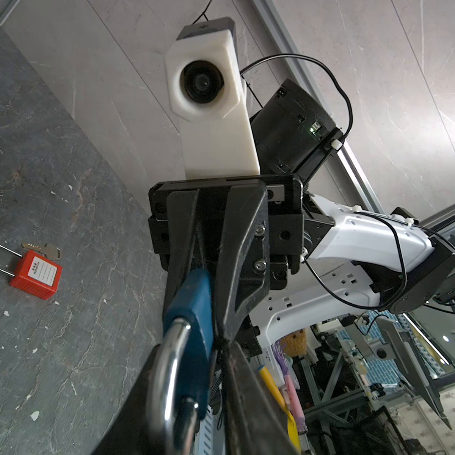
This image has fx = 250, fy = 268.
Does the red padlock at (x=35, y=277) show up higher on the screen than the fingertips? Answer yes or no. yes
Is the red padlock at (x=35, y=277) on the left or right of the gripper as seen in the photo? left
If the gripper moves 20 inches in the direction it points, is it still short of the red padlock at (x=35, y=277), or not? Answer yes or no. no
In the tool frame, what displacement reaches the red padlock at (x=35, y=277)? left: 7.2 inches, down: 4.1 inches and forward: 6.9 inches
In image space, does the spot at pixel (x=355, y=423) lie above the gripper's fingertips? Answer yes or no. no
